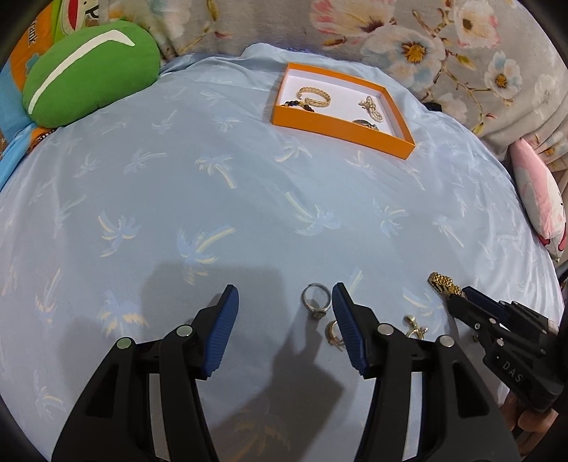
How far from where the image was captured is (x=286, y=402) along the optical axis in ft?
0.32

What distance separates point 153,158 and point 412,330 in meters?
0.28

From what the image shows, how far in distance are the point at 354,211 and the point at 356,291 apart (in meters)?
0.08

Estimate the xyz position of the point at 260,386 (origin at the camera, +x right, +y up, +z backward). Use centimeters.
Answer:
(-1.3, -8.8, -10.0)

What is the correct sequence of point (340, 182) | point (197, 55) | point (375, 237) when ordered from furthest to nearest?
point (197, 55) > point (340, 182) > point (375, 237)

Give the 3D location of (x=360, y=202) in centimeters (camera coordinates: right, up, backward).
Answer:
(7.4, 2.7, -20.1)

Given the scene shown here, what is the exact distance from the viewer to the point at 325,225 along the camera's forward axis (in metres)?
0.18

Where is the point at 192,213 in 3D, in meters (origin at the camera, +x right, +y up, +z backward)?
(-0.072, 0.013, -0.161)

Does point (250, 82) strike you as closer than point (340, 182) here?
No

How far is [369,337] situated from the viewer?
0.241 feet

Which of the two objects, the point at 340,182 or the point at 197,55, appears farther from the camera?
the point at 197,55

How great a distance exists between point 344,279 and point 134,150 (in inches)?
10.08

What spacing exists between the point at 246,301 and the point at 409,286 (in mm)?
128

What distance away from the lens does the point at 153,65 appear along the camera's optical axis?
0.32 meters

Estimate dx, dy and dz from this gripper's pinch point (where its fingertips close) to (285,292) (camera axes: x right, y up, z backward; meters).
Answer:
(0.001, -0.005, -0.007)

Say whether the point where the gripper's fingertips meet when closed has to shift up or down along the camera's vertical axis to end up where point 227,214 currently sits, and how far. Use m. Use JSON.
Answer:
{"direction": "up", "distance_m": 0.047}

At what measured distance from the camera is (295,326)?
0.13 m

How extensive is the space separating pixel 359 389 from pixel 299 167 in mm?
200

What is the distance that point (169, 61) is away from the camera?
0.37m

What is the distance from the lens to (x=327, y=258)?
158mm

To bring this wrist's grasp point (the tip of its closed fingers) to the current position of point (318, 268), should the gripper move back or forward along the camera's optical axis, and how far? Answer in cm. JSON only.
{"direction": "forward", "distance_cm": 2.1}

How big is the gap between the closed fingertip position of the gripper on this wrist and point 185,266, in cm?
6.7

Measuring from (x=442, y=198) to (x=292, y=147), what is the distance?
0.22 m

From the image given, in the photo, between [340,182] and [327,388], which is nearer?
[327,388]

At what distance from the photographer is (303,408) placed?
3.74 inches

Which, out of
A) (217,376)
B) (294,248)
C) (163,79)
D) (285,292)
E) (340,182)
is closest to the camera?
(217,376)

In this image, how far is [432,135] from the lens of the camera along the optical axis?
0.36 metres
